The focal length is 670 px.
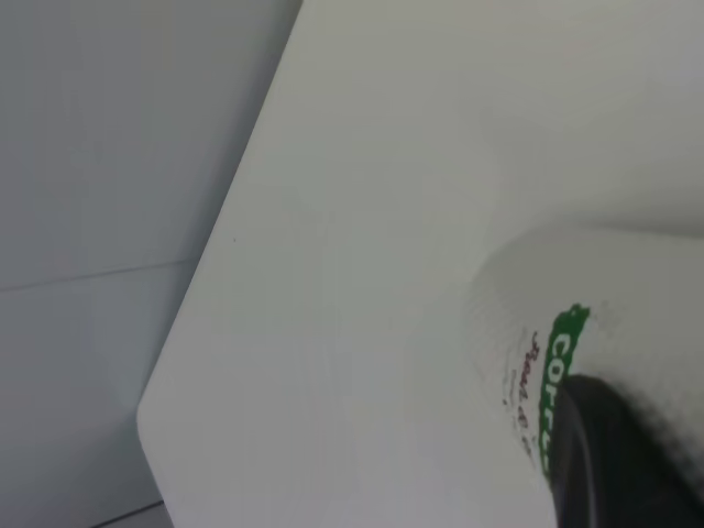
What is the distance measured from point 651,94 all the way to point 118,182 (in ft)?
1.030

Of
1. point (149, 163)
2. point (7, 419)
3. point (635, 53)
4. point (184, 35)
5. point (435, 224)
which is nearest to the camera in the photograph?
point (635, 53)

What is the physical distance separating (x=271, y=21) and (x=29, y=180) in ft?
0.527

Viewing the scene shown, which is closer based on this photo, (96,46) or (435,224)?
(435,224)

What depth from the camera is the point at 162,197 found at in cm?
43.7

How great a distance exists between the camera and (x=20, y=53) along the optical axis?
0.322 meters

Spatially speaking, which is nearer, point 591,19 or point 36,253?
point 591,19

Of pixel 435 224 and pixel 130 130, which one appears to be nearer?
pixel 435 224

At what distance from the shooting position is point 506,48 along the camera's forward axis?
0.763 feet

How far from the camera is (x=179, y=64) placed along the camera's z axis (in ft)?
1.216

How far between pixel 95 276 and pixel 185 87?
15.7 centimetres

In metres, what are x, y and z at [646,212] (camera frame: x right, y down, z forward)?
(0.085, -0.018, 0.202)

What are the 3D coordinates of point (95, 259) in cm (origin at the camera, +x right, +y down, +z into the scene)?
(-17.4, -0.9, 44.8)

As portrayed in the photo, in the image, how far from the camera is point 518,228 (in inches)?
9.41

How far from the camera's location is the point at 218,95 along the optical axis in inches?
15.62

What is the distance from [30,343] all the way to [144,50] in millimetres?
241

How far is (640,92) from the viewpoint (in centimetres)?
19.9

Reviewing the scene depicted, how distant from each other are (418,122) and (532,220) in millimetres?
65

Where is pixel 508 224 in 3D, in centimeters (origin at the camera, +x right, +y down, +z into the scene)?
(5.4, -1.7, 24.2)

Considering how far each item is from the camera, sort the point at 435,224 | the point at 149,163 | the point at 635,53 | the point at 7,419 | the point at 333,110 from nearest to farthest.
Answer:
the point at 635,53
the point at 435,224
the point at 333,110
the point at 149,163
the point at 7,419

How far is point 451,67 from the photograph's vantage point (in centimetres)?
25.2

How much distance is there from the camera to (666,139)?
0.194 meters

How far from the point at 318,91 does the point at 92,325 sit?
283mm
